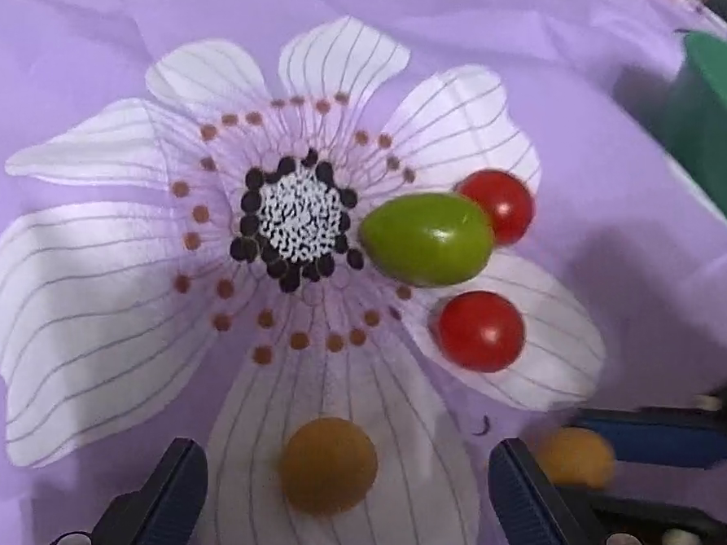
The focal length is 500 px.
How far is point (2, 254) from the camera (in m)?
0.13
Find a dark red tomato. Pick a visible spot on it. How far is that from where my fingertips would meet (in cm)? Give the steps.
Where the fingertips would meet: at (349, 444), depth ~ 13.1 cm
Dark red tomato: at (476, 327), depth ~ 15.6 cm
Forward = object depth - fingertip depth = 15.6 - 13.1 = 2.5 cm
Right of the fingertips ~ 4.0 cm
Down from the fingertips ~ -3.0 cm
Straight-line distance = sqrt(forward**2 + right**2 + down**2) = sqrt(2.5**2 + 4.0**2 + (-3.0)**2) = 5.6 cm
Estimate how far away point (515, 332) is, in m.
0.16
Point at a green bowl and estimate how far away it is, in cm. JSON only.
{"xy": [716, 110], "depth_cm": 18.2}
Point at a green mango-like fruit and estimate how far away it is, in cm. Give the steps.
Position in the image: (427, 239)
Opposite edges: (360, 239), (493, 239)
Size in pixels = 493 - 360 = 133 px
True size ~ 4.7 cm
Depth = focal length * true size / size in pixels = 500 * 4.7 / 133 = 17.7 cm
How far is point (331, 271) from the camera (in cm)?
17.6
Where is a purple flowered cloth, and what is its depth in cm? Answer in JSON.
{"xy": [42, 228], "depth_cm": 13.6}
